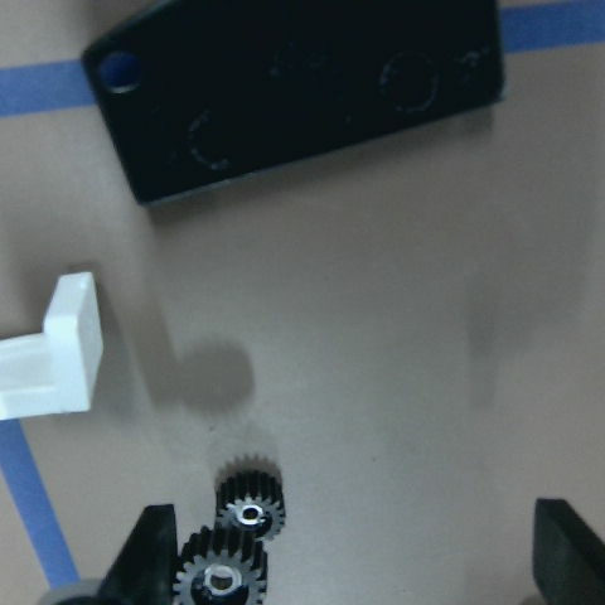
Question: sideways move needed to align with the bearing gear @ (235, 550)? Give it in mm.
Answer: Left 33 mm

